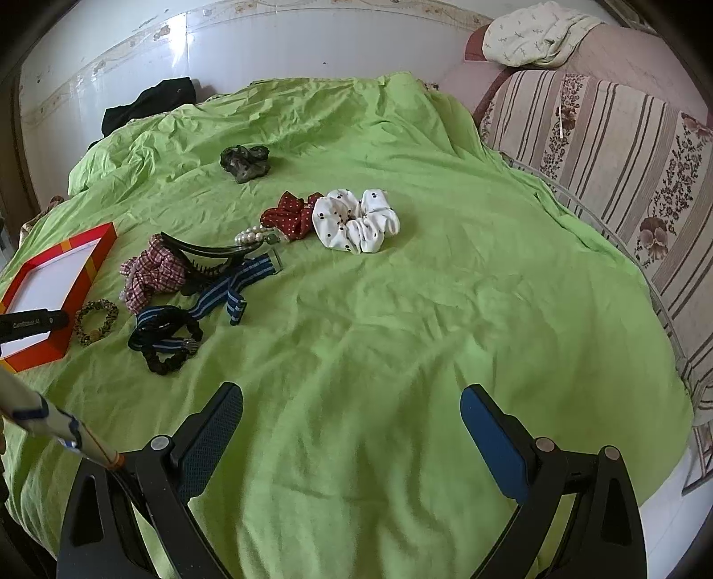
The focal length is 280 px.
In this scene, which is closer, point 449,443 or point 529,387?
point 449,443

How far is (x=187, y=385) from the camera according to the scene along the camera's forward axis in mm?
158

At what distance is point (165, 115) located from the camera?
461 millimetres

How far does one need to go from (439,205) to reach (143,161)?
2.181 feet

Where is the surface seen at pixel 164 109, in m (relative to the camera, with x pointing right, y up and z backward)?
(-0.526, 0.557, -0.480)

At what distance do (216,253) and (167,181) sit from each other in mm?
436

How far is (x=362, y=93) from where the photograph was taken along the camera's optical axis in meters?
0.49

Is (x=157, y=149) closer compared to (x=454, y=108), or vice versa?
(x=157, y=149)

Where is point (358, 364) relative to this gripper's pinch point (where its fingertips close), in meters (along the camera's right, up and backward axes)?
(0.004, -0.001, -0.046)

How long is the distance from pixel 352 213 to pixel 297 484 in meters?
0.25

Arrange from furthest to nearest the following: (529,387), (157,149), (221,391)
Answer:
(157,149) > (529,387) > (221,391)

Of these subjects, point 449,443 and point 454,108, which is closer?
point 449,443

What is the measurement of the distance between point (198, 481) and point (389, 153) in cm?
51.8

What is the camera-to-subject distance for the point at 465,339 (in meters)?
0.19

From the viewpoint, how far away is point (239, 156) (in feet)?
1.32

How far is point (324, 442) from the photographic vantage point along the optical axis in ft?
0.44

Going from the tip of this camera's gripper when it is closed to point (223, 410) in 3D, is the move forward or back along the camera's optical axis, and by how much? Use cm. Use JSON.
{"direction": "back", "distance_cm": 4.2}

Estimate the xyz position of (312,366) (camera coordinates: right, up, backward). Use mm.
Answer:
(-26, -39, -177)

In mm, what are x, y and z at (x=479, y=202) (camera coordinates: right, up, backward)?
(188, 155, -351)

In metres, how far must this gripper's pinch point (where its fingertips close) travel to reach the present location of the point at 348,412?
0.03

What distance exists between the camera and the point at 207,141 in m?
0.45

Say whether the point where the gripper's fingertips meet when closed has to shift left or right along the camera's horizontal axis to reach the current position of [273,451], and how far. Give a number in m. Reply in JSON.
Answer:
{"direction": "left", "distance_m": 0.043}

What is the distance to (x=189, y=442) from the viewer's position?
6.5 centimetres

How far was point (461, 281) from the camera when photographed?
240 millimetres

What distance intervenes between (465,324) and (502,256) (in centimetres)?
12.4

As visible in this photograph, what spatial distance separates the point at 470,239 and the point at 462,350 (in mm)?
163

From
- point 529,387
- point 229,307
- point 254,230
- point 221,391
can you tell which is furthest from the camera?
point 254,230
